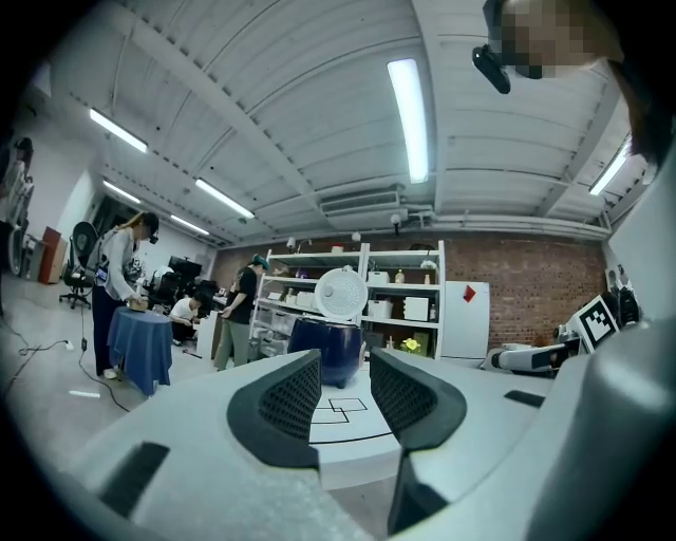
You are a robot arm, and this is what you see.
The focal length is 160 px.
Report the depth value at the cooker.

About 0.46 metres.

